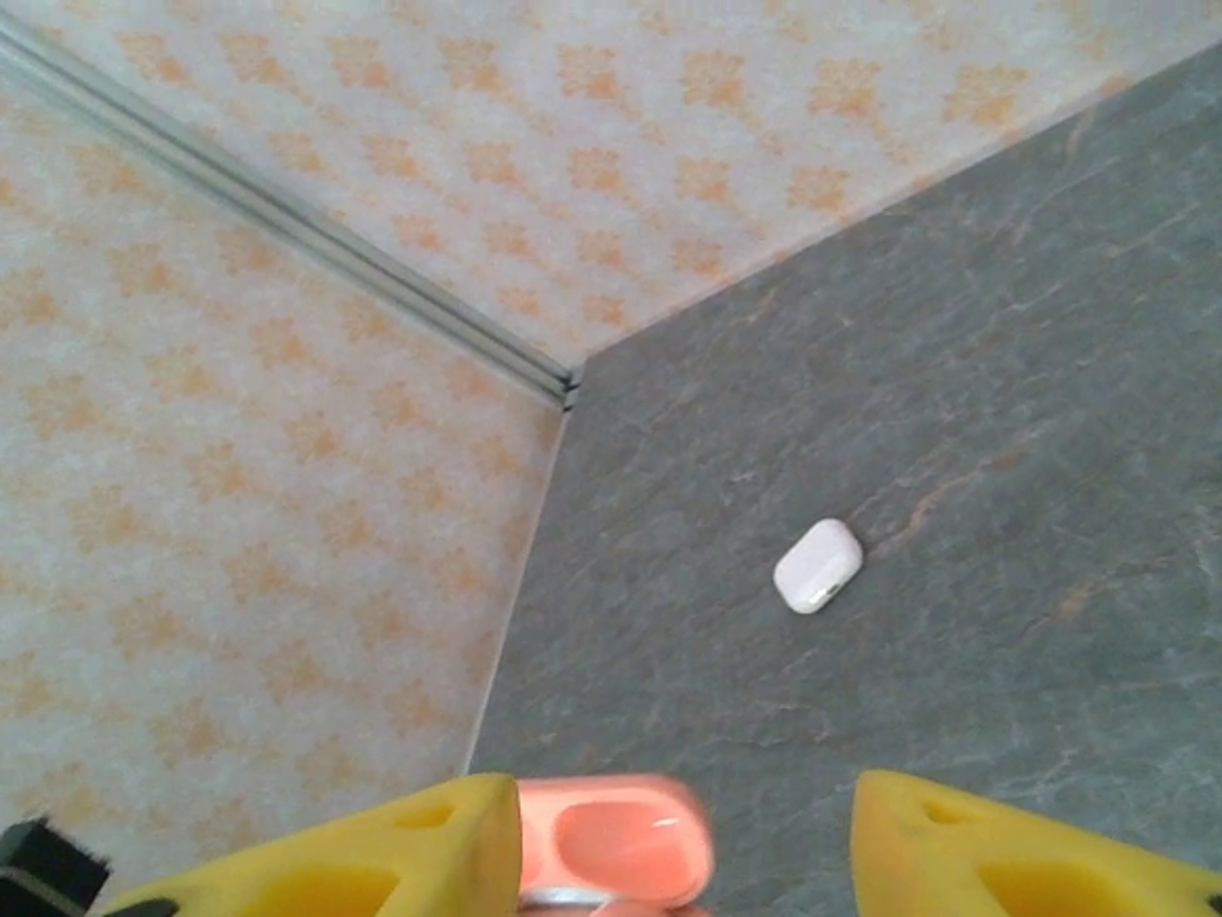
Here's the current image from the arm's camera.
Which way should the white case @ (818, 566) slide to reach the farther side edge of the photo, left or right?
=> Left
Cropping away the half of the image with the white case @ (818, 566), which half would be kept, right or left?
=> Left
